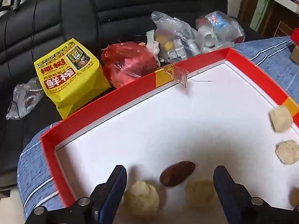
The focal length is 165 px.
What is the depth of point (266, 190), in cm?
13.6
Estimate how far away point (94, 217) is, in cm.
6.5
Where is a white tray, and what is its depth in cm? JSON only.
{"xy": [220, 103], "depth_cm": 18.5}
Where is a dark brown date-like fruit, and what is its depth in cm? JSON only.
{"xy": [178, 173], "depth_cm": 12.7}
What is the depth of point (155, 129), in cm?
15.7
